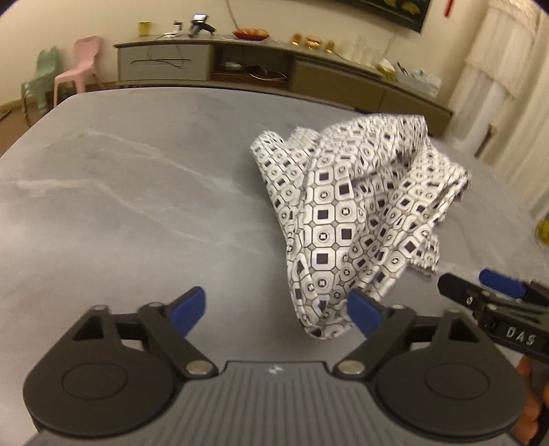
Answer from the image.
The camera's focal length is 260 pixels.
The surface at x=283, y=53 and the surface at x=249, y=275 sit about 1.700 m from each other.
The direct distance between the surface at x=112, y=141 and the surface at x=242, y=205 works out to 0.226 m.
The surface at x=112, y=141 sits 0.294 m from the camera.
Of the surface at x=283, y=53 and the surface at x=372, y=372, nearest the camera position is the surface at x=372, y=372.
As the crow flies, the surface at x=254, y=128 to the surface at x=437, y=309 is 0.333 m.
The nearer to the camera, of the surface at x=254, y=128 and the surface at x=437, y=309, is the surface at x=437, y=309.
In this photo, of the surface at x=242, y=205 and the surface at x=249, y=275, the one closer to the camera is the surface at x=249, y=275.
